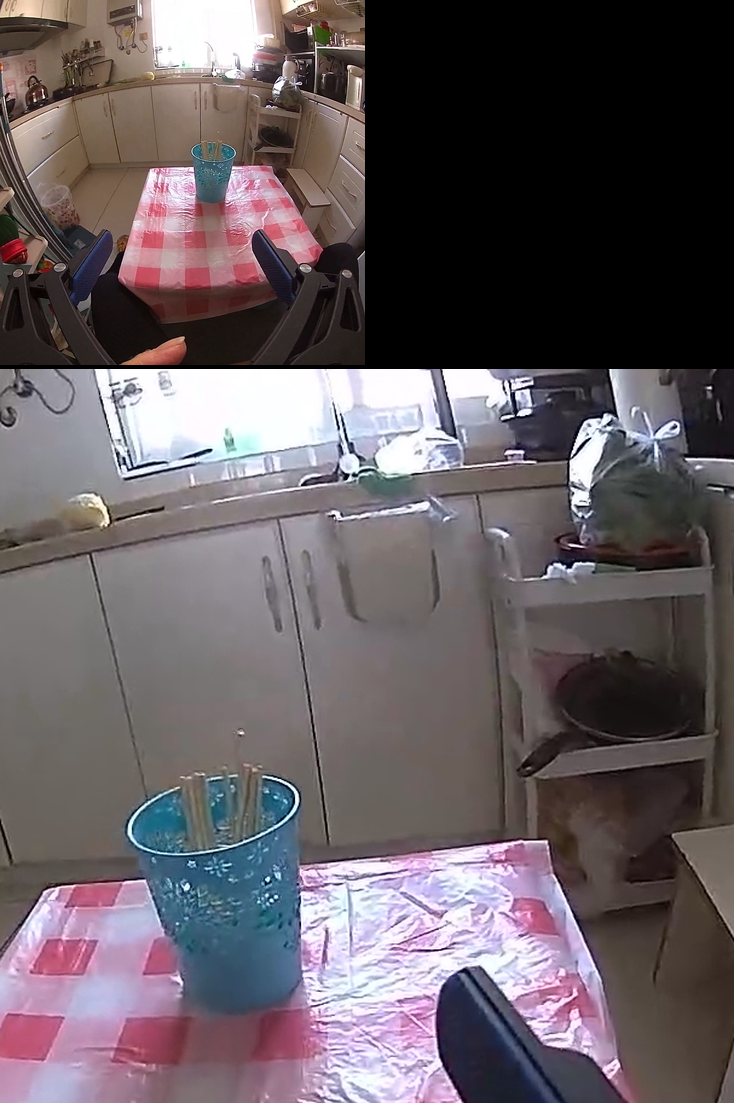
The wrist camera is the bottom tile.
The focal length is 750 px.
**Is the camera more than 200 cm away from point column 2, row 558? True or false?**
false

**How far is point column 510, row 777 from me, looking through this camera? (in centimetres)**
143.7 cm

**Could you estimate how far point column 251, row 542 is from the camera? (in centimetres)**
134.1 cm

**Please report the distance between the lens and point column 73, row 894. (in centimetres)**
73.8 cm

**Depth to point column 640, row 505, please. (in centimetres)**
102.3 cm

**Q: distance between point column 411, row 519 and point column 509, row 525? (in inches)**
9.4 in

